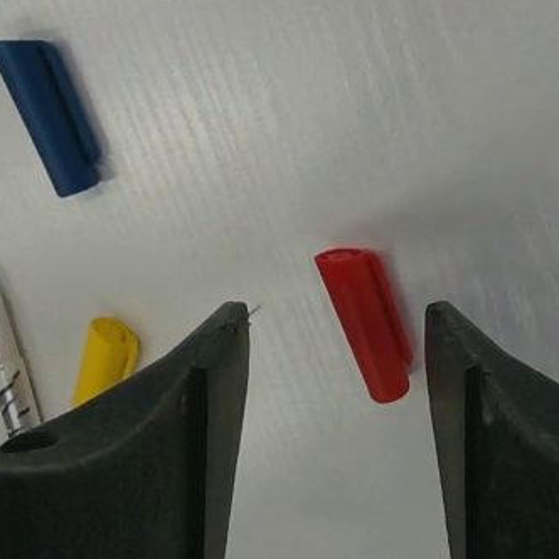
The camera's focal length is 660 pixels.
lateral correction for the blue cap - left
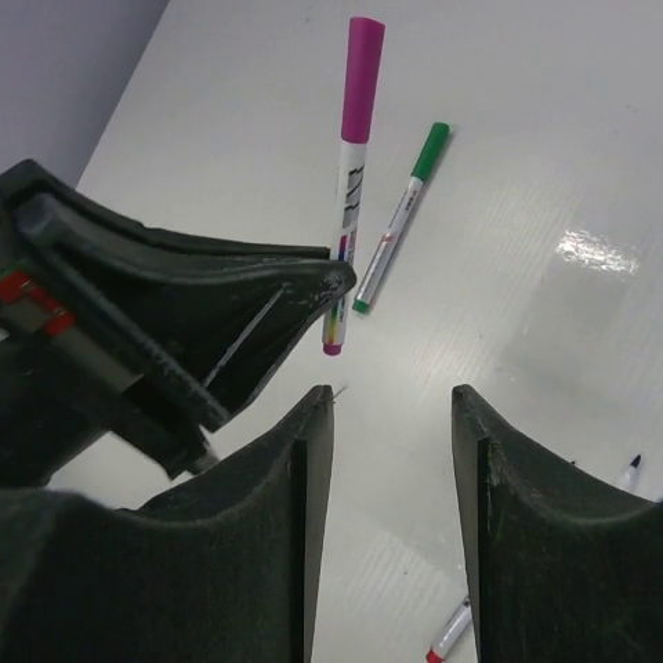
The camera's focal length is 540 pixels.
lateral correction for the green-capped pen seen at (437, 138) - right
